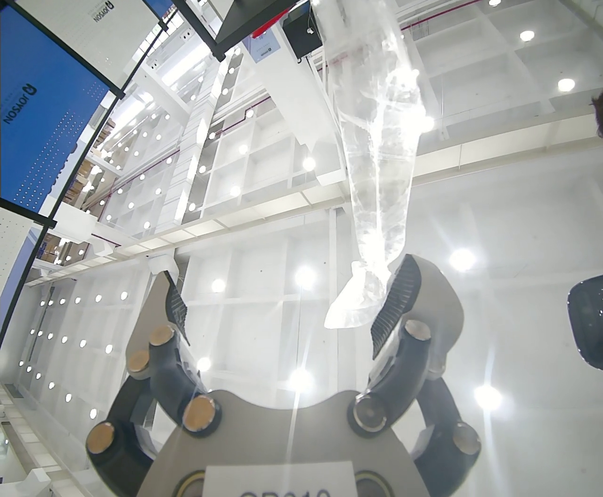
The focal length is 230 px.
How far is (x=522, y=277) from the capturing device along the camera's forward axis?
8.098ft

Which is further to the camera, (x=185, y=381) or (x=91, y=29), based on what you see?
(x=91, y=29)

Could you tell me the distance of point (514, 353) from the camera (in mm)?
2331

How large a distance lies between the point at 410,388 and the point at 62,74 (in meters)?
2.835

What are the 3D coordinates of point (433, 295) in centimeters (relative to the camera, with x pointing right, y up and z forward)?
(5.3, -1.7, 8.4)

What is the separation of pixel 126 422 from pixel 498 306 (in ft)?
11.391

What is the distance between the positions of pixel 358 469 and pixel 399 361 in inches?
1.21

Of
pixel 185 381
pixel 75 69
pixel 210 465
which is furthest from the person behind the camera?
pixel 75 69

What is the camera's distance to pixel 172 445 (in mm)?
54

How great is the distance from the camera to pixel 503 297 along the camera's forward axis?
8.179 ft

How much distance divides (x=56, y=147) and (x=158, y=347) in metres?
2.479

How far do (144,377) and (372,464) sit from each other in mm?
73

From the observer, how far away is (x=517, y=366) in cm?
229.0

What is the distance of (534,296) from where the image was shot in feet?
7.795

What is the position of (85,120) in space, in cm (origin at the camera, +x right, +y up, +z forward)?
(-174.0, 110.0, 176.9)

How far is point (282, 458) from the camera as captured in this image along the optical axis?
5.1 centimetres

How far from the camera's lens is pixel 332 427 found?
5.6cm

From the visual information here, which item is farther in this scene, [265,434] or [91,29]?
[91,29]

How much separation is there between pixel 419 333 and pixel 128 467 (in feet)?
0.312

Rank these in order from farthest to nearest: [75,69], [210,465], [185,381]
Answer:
[75,69], [185,381], [210,465]

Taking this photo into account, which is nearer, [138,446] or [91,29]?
[138,446]

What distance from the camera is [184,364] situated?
0.077m

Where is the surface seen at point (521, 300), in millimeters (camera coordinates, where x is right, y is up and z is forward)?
(2597, -557, 2417)
